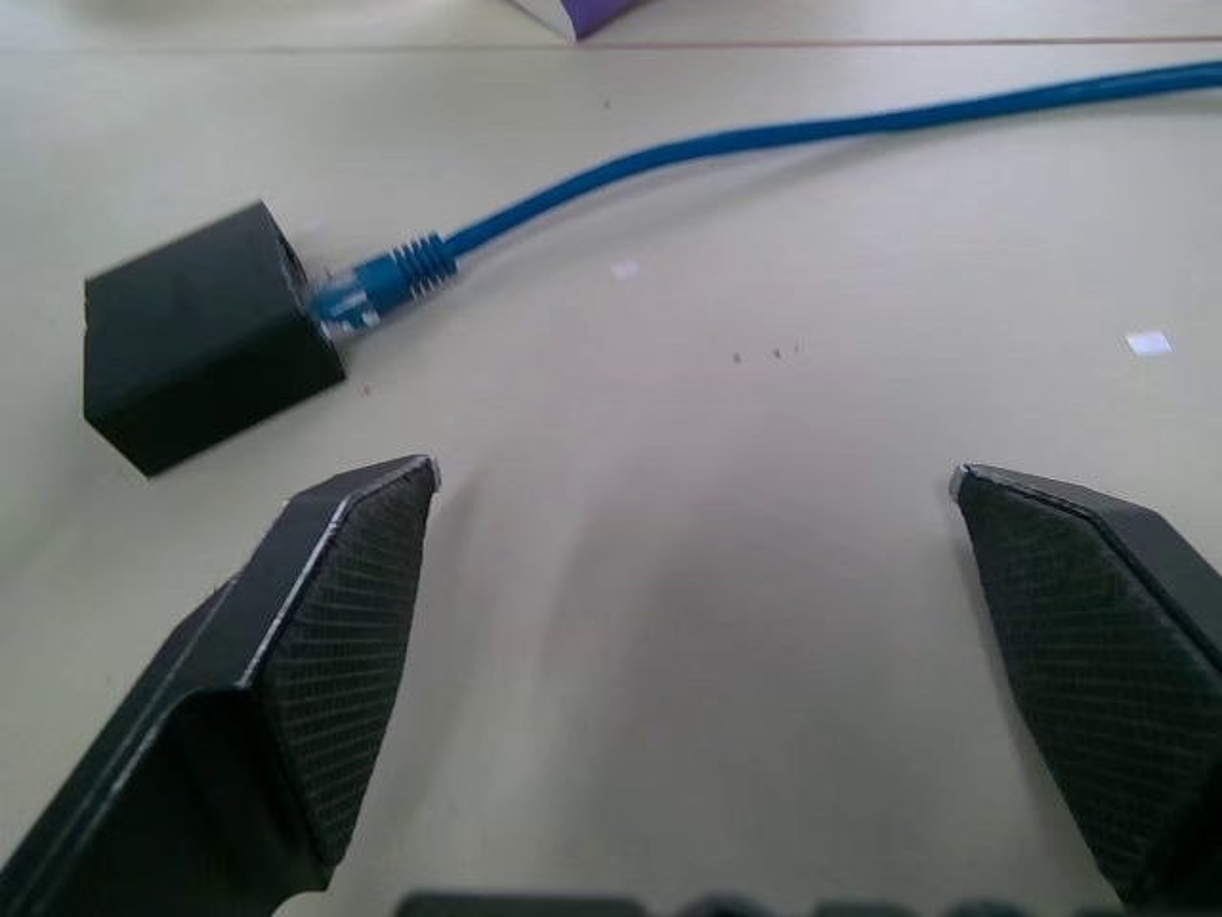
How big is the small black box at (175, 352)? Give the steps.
Physical size ≈ 4.2 cm
Edges: (85, 393), (306, 293)
Apparent size = √((306 − 85)² + (393 − 293)²) = 243 px
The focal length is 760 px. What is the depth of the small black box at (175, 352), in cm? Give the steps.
Depth = focal length × physical size ÷ apparent size = 760 × 4.2 ÷ 243 = 13.1 cm
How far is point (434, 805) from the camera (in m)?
0.092
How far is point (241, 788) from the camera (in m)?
0.060
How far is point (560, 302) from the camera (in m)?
0.143
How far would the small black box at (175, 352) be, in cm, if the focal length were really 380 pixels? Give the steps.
Depth = focal length × physical size ÷ apparent size = 380 × 4.2 ÷ 243 = 6.6 cm
